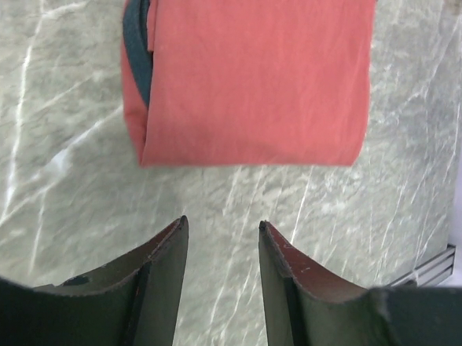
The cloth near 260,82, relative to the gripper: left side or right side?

right

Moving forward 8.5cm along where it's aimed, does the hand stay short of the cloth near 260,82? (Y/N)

Y

